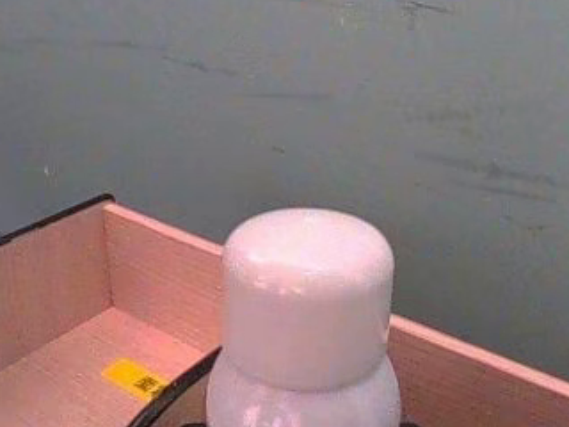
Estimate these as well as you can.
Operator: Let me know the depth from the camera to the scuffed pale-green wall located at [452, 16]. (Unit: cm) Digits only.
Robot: 27.2
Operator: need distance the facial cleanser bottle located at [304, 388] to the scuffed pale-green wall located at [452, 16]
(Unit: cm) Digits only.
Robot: 19.1
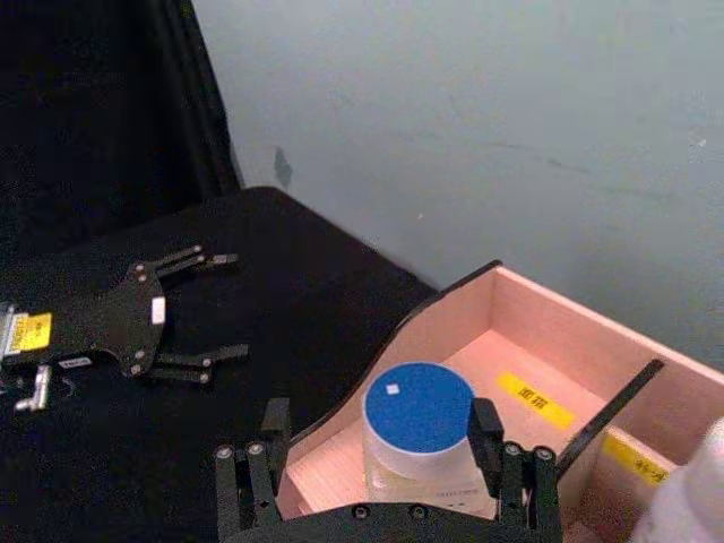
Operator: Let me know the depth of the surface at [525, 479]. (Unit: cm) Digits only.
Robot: 13.1
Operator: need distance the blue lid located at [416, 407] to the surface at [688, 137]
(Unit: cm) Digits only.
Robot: 21.5
